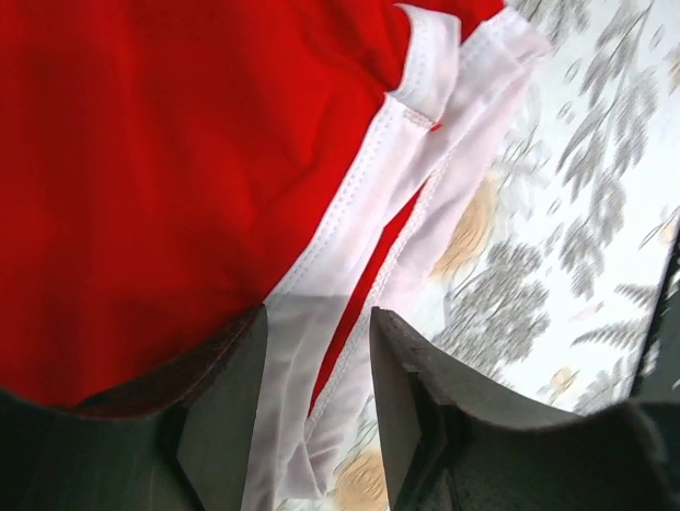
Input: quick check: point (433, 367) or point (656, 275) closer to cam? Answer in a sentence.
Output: The nearer one is point (433, 367).
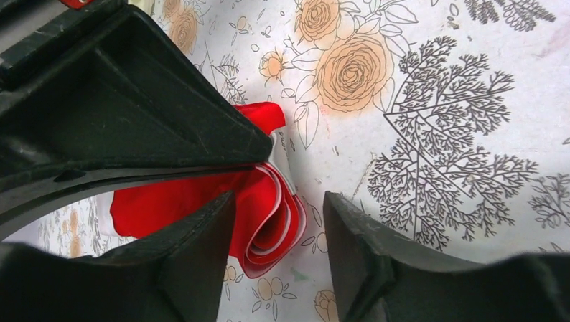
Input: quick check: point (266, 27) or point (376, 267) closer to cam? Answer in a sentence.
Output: The nearer one is point (376, 267).
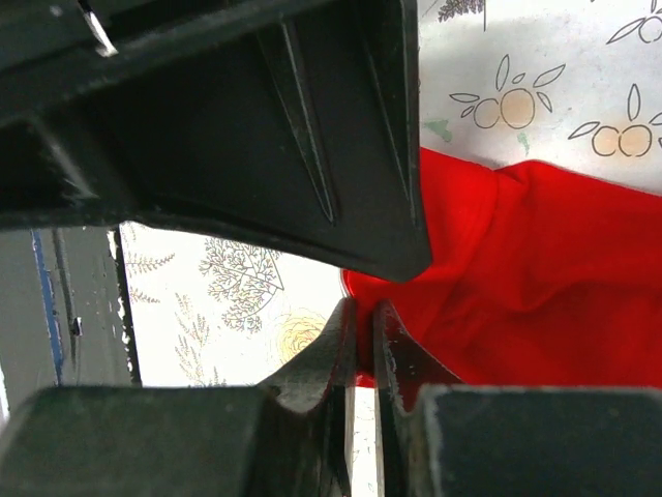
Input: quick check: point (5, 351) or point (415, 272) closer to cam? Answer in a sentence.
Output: The nearer one is point (415, 272).
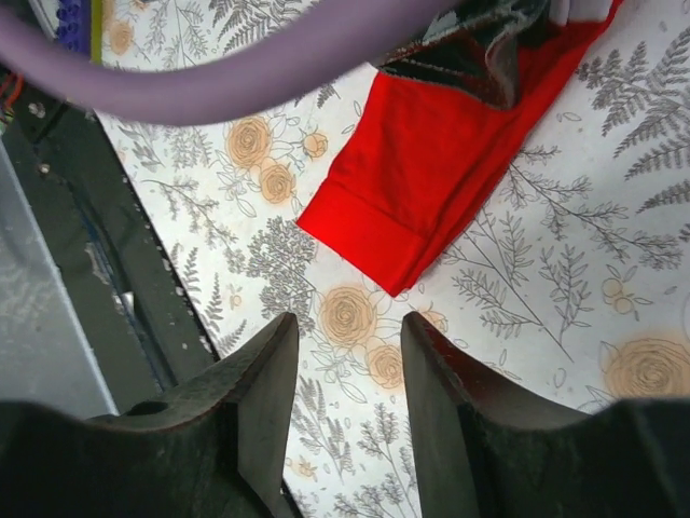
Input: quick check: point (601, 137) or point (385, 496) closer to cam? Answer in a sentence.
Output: The nearer one is point (601, 137).
